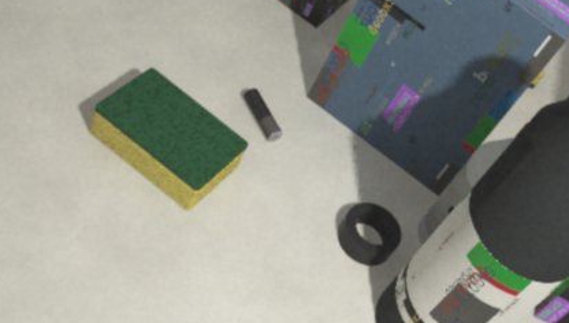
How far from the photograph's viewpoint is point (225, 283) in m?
0.619

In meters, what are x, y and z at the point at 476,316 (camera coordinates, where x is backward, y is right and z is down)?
(-0.551, 0.132, 0.107)

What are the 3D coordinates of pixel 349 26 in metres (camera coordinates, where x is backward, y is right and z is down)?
(-0.693, 0.055, -0.115)

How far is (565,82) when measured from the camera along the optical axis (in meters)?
0.923

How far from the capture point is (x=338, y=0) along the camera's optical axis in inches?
32.81

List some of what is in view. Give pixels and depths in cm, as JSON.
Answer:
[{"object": "battery", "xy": [263, 115], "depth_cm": 71.7}, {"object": "sponge", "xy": [167, 137], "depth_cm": 64.1}]

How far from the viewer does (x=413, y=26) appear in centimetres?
65.7

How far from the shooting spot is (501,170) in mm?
499

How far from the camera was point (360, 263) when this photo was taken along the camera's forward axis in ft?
2.200

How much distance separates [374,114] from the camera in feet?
2.403

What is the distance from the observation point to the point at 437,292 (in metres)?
0.563
